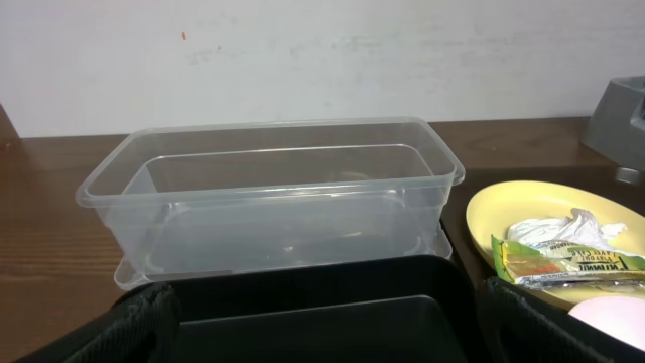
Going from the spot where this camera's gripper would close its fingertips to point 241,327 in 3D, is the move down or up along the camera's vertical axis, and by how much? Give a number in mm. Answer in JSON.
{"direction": "down", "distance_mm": 85}

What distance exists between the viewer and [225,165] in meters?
0.377

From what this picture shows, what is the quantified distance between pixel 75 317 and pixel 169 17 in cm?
43.5

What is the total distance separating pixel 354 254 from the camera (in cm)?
31.5

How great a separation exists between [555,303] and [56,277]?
45.6cm

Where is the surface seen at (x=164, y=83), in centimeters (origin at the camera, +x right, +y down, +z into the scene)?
(-27.3, -16.9, 55.5)

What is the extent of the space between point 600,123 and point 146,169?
633 mm

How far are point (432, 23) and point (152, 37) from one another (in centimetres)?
44.9

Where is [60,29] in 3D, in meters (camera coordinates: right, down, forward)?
(-0.413, -0.239, 0.507)

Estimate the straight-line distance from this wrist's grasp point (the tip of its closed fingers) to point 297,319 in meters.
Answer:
0.194

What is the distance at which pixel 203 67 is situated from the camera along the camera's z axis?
0.544 m

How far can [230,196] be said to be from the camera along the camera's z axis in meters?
0.260

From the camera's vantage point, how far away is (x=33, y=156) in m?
0.547

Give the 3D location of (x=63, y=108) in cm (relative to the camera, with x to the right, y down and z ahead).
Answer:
(-46.0, -13.0, 57.1)

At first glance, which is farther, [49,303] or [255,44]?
[255,44]

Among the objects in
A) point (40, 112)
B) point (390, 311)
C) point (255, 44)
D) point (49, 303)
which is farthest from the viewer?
point (40, 112)

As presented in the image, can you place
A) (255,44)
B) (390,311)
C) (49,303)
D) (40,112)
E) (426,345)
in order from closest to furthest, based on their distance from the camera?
(426,345) < (390,311) < (49,303) < (255,44) < (40,112)

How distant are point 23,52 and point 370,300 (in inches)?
25.74

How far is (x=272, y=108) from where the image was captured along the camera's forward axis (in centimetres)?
58.5

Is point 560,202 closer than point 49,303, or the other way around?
point 49,303

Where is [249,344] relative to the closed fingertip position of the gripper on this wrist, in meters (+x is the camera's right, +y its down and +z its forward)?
(-0.058, 0.092, 0.158)

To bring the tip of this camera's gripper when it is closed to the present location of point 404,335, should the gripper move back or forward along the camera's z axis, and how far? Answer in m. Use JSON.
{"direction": "forward", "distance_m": 0.161}

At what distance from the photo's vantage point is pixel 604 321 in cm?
21.5

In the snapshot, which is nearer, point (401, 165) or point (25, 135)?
point (401, 165)

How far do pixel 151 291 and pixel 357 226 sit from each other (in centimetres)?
21.9

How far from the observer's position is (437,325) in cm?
26.4

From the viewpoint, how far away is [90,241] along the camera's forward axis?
1.194 feet
